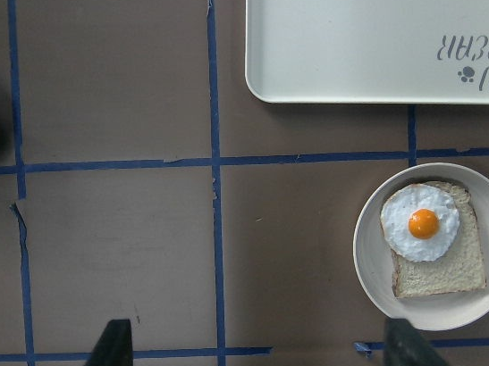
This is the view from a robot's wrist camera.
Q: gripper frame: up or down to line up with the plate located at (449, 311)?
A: down
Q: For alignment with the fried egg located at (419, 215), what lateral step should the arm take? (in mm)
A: 216 to the right
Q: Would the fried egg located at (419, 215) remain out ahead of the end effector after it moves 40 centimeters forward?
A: nope
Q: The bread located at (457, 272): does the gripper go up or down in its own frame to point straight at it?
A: down
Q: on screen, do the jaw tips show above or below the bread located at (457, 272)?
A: below
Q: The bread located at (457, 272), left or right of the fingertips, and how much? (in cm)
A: 26.9 to the right
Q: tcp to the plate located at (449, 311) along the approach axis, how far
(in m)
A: 0.330
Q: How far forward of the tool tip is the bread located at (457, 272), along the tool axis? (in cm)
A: 32.7
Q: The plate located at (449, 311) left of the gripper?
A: nope
